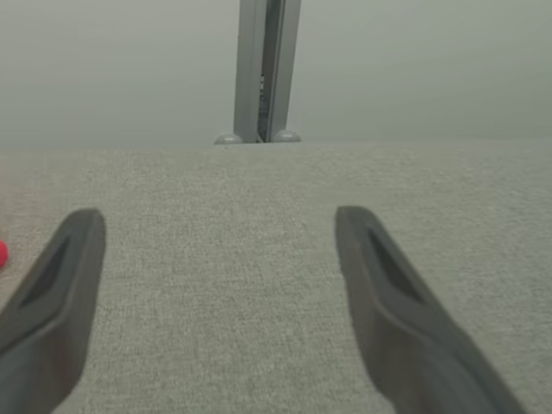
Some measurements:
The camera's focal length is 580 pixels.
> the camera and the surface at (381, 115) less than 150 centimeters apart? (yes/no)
Yes
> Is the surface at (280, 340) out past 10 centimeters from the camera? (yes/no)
Yes
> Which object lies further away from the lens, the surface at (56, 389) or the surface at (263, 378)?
The surface at (263, 378)
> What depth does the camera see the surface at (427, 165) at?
41.1 centimeters
